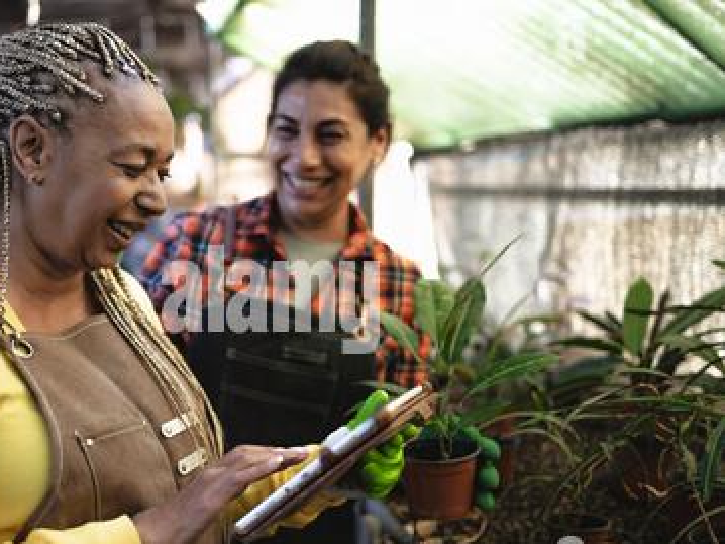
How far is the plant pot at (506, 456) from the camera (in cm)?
201.2
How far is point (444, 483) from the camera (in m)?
1.629
